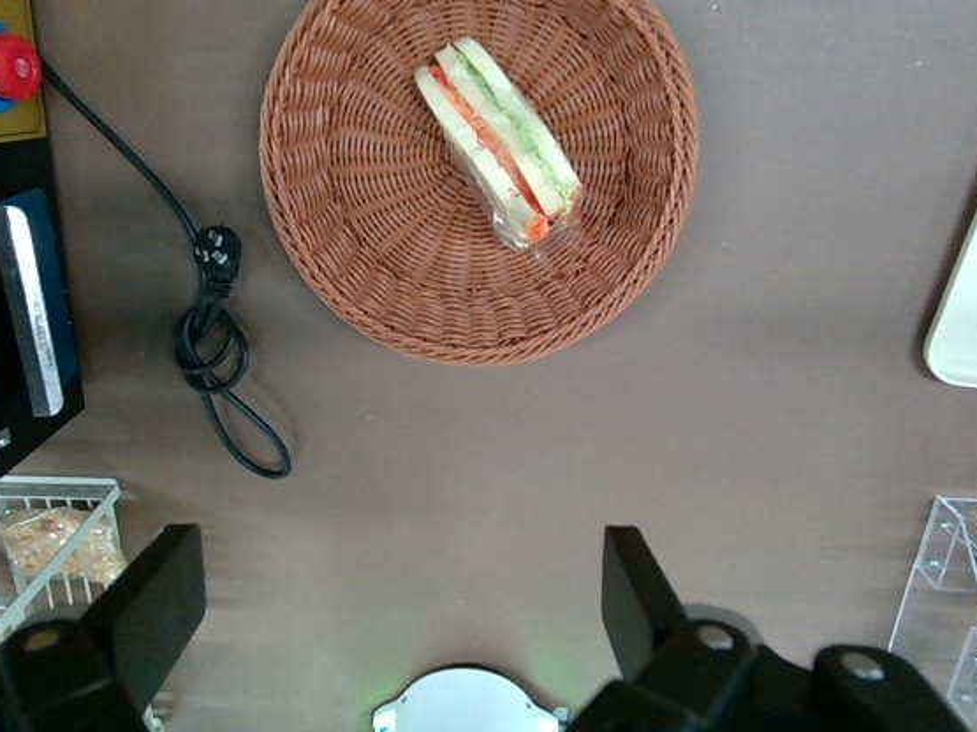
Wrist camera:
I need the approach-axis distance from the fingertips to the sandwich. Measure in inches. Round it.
11 inches
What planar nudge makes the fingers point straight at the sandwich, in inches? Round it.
right by 2 inches / up by 4 inches
